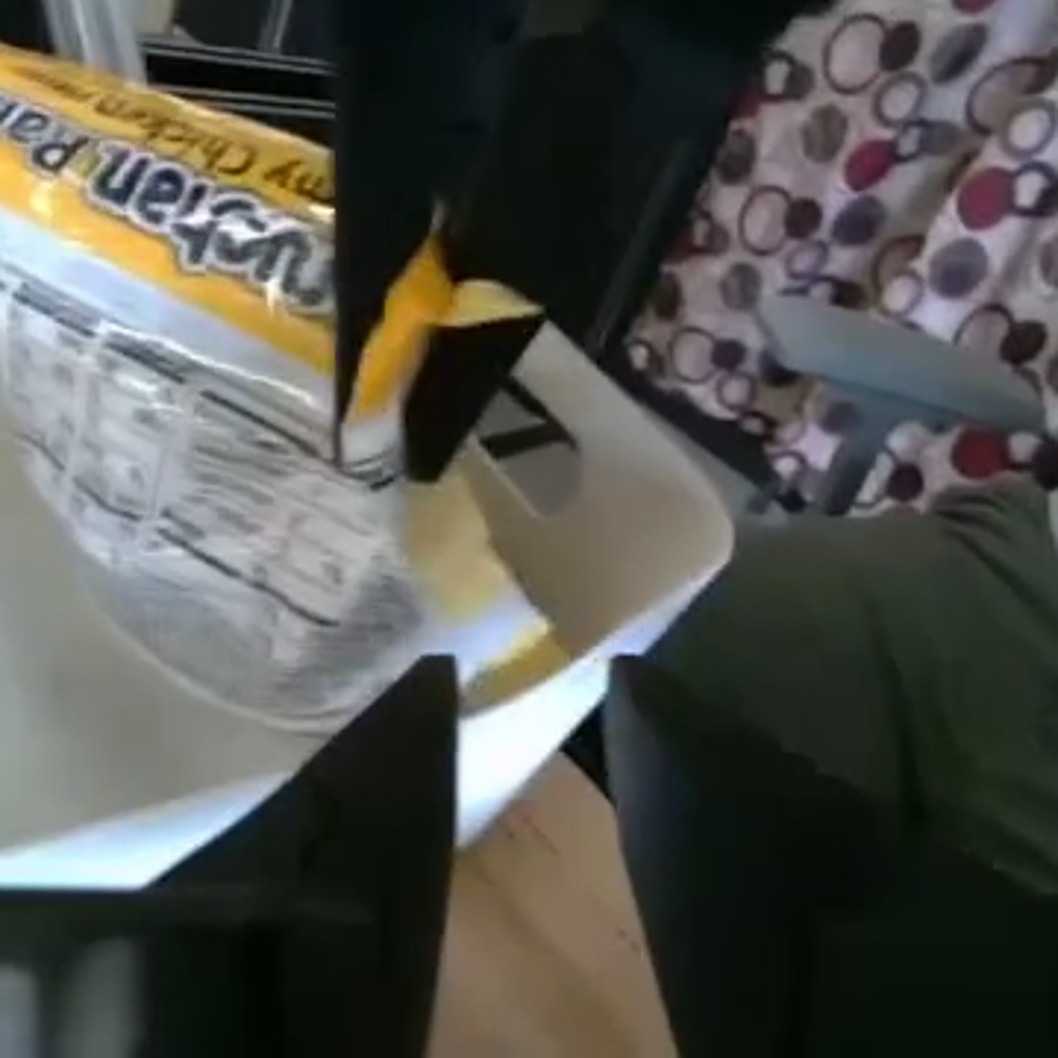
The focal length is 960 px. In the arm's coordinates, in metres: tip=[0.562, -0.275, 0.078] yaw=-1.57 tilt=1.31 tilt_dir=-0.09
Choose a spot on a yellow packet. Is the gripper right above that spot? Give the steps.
Yellow packet: pixel (163, 383)
Going straight down, the gripper lands at: (370, 1043)
Gap right in the image ≈ -0.057 m
Gap up in the image ≈ 0.057 m
Image right, in the arm's axes = (cos(yaw), sin(yaw)) = (cos(-1.57), sin(-1.57)) = (0.001, -1.000)
Image up, in the arm's axes = (-sin(yaw), cos(yaw)) = (1.000, 0.001)
Move = gap right × image right + gap up × image up = -0.057 × (0.001, -1.000) + 0.057 × (1.000, 0.001) = (0.057, 0.057) m
Goal = tip + move = (0.562, -0.275) + (0.057, 0.057) = (0.619, -0.218) m
Length of the move = √(0.057² + 0.057²) = 0.081 m
Lined up (within 0.02 m)? 0.081 ≥ 0.02, so no
